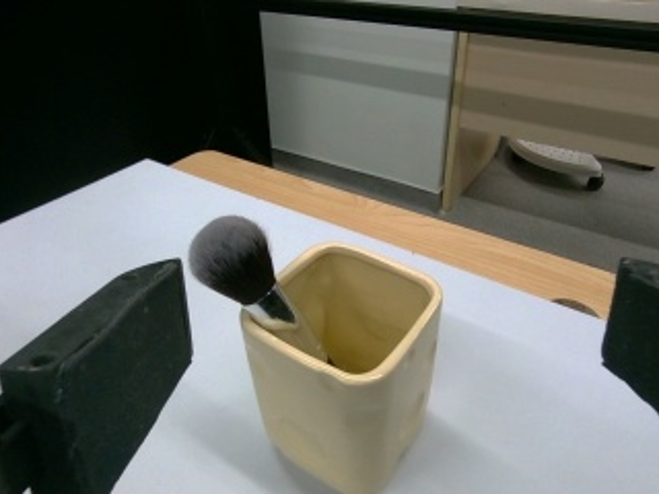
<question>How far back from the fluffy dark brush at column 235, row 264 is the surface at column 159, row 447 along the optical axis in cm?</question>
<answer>About 9.2 centimeters.</answer>
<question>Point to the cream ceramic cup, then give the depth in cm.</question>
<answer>column 344, row 379, 18.1 centimeters</answer>
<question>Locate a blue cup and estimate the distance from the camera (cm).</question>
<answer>Not found.</answer>
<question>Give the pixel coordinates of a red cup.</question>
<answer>Not found.</answer>
